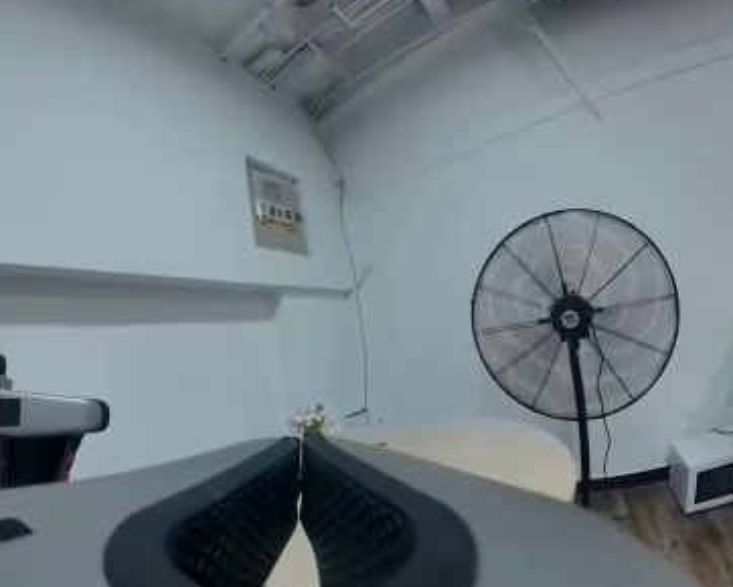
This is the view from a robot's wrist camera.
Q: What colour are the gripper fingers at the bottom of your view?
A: Black or dark grey
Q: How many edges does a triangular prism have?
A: A triangular prism has nine edges.
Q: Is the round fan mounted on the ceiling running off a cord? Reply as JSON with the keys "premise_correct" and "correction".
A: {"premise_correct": false, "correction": "The round fan is not on the ceiling; it stands on a pole in front of the wall."}
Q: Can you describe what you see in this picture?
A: My gripper points toward a pale rounded table with small flowers near it, in a white-walled room with a large round fan on a stand and a white box-shaped appliance on the floor at the right.
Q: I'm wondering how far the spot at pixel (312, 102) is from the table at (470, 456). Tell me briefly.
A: Close to 2.69 m.
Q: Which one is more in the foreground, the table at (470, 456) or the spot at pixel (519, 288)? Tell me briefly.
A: The table at (470, 456) sits closer.
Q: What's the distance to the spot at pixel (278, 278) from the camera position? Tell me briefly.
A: Maybe 1.56 m.
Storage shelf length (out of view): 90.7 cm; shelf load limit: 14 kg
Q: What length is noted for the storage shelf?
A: 90.7 cm
